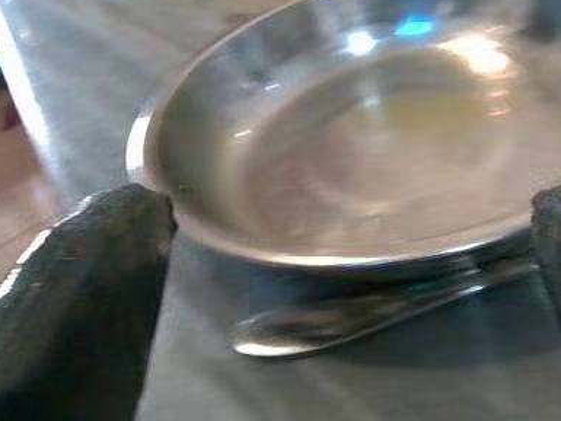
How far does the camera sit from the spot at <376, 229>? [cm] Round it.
about 17cm
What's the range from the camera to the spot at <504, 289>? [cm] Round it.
about 14cm
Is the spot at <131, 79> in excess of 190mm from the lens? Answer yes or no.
yes
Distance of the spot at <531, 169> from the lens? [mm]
about 167mm
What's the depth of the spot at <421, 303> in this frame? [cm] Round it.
about 14cm
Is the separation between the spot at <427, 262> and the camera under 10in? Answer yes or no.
yes
